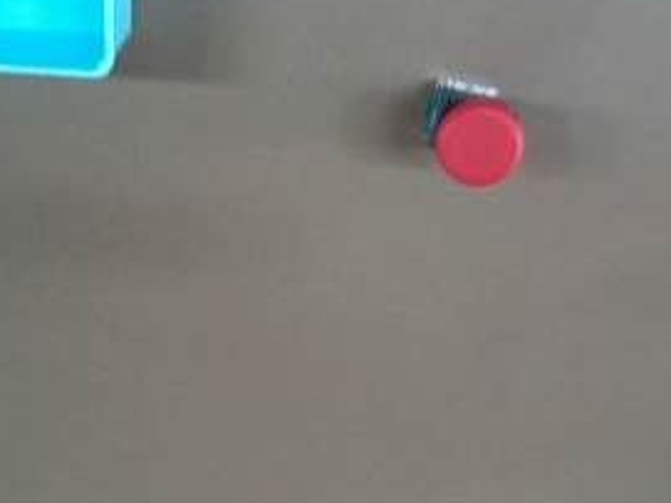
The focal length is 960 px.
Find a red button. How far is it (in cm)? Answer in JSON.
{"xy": [479, 142], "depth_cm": 41.9}
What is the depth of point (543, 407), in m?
0.54
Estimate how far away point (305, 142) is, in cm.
49.3
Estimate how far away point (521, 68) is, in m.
0.48
